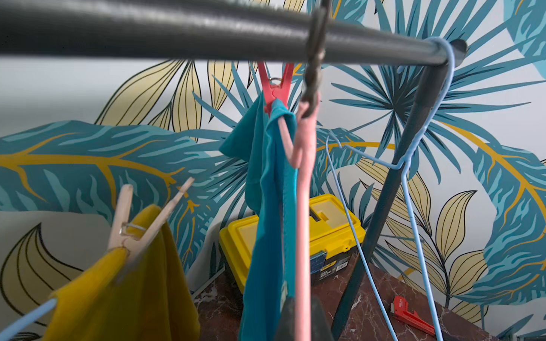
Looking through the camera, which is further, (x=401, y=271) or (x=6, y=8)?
(x=401, y=271)

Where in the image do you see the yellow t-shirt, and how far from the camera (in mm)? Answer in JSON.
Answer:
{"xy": [117, 309], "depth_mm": 187}

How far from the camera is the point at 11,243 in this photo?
1.155 ft

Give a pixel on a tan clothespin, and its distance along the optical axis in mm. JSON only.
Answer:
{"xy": [123, 239], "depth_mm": 182}

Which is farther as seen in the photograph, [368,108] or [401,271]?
[401,271]

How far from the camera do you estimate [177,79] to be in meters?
0.439

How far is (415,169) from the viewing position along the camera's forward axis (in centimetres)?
63.5

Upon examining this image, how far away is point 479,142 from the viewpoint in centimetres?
52.2

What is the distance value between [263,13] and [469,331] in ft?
2.916

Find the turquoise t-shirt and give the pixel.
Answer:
(269,181)

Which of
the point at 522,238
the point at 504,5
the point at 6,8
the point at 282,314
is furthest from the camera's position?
the point at 522,238

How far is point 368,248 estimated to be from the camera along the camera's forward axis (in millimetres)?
309

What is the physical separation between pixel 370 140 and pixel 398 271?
0.416 m

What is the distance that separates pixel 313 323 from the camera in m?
0.078

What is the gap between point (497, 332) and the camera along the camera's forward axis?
2.122 ft

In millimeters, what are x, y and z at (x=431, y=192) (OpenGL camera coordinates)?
(425, -56, -628)

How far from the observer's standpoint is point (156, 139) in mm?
453

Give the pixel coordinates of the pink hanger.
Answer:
(304, 192)

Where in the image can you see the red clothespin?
(274, 90)

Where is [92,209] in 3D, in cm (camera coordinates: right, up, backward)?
(-26.6, -5.4, -41.3)

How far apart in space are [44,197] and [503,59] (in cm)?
79.5

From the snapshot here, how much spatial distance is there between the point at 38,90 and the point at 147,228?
0.775ft
